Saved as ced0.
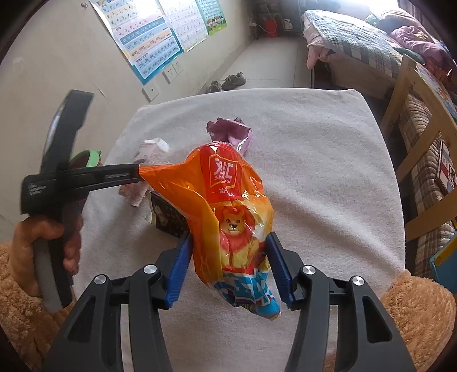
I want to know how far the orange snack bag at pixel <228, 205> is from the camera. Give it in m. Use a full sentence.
The orange snack bag at pixel <228, 205> is at a depth of 0.108m.
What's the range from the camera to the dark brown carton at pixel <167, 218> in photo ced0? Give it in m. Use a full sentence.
The z-distance from the camera to the dark brown carton at pixel <167, 218> in photo ced0 is 0.184m.
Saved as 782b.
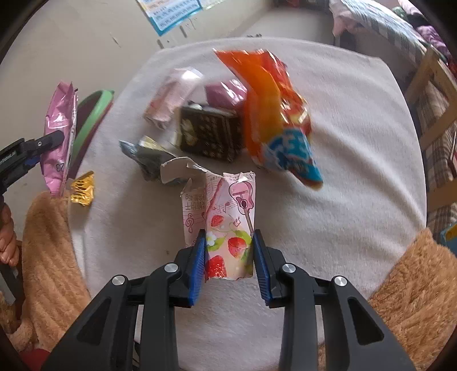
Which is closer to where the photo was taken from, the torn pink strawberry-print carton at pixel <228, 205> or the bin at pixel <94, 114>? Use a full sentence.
Of the torn pink strawberry-print carton at pixel <228, 205> and the bin at pixel <94, 114>, the camera is closer to the torn pink strawberry-print carton.
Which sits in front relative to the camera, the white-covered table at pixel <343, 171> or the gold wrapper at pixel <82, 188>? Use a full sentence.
The white-covered table at pixel <343, 171> and the gold wrapper at pixel <82, 188> differ in depth, and the closer of them is the white-covered table.
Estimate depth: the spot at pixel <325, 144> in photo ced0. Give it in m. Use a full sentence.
The camera depth at the spot at pixel <325, 144> in photo ced0 is 0.204m.
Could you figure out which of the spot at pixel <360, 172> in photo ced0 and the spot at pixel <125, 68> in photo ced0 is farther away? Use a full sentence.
Between the spot at pixel <360, 172> in photo ced0 and the spot at pixel <125, 68> in photo ced0, the one lying at greater depth is the spot at pixel <125, 68> in photo ced0.
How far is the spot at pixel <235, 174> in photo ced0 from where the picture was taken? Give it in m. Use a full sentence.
The spot at pixel <235, 174> in photo ced0 appears at a camera distance of 0.119m.
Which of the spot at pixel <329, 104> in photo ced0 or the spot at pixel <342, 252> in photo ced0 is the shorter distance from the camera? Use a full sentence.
Looking at the spot at pixel <329, 104> in photo ced0 and the spot at pixel <342, 252> in photo ced0, the camera sits closer to the spot at pixel <342, 252> in photo ced0.
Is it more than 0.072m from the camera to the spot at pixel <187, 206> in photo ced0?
Yes
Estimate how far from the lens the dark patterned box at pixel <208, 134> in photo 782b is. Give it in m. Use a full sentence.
The dark patterned box at pixel <208, 134> in photo 782b has a depth from the camera of 0.157m.
